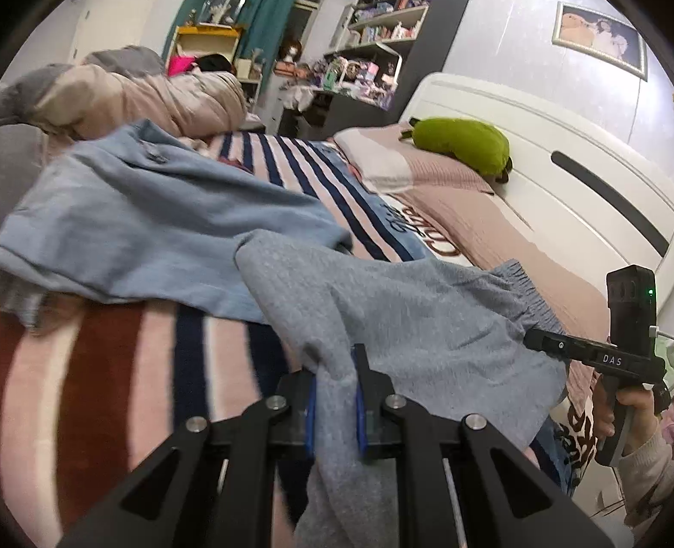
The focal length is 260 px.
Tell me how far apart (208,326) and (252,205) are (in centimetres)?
14.4

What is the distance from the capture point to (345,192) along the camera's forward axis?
64.7 cm

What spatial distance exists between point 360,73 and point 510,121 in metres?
1.377

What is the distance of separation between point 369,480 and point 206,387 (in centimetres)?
15.2

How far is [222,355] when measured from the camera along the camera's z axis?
202 millimetres

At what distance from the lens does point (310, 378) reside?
0.097 m

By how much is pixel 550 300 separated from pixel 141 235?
2.119 ft

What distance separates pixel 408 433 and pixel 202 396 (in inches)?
6.55

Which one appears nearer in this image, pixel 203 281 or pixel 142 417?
pixel 142 417

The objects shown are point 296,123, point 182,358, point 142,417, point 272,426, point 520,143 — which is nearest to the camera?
point 272,426

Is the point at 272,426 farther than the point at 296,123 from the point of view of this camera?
No

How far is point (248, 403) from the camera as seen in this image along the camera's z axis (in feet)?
0.577

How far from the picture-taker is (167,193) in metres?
0.227

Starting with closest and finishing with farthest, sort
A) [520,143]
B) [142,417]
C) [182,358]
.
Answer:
[142,417]
[182,358]
[520,143]

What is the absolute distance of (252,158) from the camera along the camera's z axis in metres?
0.686

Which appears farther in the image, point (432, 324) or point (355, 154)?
point (355, 154)

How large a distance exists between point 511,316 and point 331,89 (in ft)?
5.028

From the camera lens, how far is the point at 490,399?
16.1 centimetres

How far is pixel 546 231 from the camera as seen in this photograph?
66.6 centimetres

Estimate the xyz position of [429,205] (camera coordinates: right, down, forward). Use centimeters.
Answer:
(24.5, -18.5, 65.5)

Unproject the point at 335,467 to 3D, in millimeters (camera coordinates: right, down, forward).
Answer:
(0, 69, 76)

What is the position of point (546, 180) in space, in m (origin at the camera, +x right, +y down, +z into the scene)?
(0.723, -0.331, 0.653)

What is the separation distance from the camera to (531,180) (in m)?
0.705
